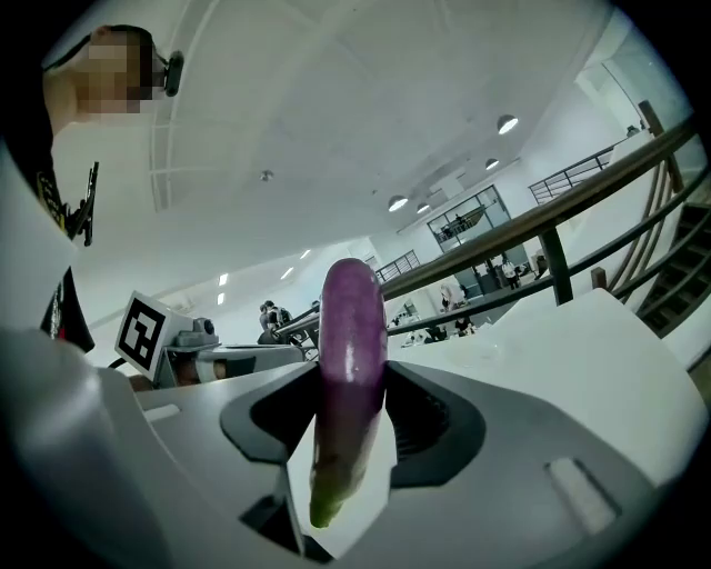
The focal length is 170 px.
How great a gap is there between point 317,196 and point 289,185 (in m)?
0.75

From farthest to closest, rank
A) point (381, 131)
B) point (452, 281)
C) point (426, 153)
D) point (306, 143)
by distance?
1. point (452, 281)
2. point (426, 153)
3. point (381, 131)
4. point (306, 143)

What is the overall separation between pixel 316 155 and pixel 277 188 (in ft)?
3.09

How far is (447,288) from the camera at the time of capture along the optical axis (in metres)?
6.89

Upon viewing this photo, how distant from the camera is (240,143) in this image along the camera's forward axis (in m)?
1.68

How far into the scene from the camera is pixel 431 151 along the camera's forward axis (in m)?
3.94

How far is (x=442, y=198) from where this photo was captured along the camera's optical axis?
5.83 metres

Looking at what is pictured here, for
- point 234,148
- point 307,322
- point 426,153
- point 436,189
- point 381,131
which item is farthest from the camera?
point 436,189

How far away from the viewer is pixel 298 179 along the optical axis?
2841mm

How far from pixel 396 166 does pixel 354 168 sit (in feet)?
4.41

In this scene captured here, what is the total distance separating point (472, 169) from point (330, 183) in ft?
17.89

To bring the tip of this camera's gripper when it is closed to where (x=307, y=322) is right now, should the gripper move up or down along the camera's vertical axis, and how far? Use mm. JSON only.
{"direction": "down", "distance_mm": 250}

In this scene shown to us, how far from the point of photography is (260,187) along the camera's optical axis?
8.230 ft

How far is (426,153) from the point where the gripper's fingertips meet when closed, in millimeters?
5716

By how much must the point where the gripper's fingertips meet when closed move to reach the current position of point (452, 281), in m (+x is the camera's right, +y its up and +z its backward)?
(4.443, 0.066, -6.918)

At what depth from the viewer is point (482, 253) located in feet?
1.53

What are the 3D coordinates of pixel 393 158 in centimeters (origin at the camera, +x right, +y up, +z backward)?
(95.9, 308.7, -358.0)

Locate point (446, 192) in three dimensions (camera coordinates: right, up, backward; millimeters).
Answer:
(3389, 3338, -5399)

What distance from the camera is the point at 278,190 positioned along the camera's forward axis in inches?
109.74

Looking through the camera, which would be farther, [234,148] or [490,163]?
[490,163]

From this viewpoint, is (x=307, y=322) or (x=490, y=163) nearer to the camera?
(x=307, y=322)

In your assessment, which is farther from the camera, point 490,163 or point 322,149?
point 490,163

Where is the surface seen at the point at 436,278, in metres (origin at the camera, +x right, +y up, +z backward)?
(0.299, 0.013, -0.587)

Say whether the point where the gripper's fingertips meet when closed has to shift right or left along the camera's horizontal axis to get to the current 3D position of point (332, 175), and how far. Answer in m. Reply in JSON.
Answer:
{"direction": "left", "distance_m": 0.470}

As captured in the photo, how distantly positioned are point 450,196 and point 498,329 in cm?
676.3

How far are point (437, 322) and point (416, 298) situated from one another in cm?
692.3

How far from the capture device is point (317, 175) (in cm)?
297.9
